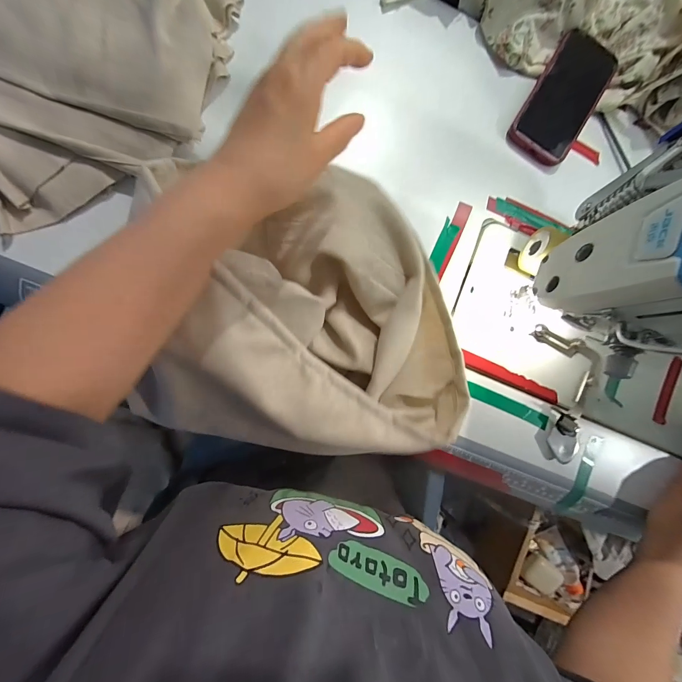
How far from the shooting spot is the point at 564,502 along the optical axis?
403 millimetres

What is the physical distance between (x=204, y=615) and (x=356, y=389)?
0.620 ft

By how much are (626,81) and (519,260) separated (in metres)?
0.27

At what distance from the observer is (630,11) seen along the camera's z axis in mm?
394

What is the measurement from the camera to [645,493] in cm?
39.6

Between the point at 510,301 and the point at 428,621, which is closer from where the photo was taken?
the point at 428,621

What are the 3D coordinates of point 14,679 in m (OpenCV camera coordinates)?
(-0.115, 0.120, 0.116)

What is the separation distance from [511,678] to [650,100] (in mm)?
626

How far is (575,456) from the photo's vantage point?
39.5 cm

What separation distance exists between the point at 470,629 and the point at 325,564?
0.10 metres

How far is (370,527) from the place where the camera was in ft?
0.75

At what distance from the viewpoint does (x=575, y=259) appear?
11.15 inches

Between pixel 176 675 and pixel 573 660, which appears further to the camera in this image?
pixel 573 660

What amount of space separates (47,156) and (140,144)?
8.1cm

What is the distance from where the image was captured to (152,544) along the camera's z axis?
0.20 meters

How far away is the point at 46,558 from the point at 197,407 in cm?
17.2

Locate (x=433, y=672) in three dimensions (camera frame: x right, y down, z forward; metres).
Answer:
(0.050, 0.180, 0.179)

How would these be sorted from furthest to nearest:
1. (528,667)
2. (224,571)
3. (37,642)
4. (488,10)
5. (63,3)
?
(488,10) > (63,3) > (528,667) > (224,571) > (37,642)

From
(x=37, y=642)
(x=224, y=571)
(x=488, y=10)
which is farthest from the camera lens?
(x=488, y=10)

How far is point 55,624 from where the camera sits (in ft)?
0.43

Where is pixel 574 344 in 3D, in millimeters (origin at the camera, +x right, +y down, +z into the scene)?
(285, 4, 403)

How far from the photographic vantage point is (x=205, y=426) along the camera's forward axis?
0.33 meters
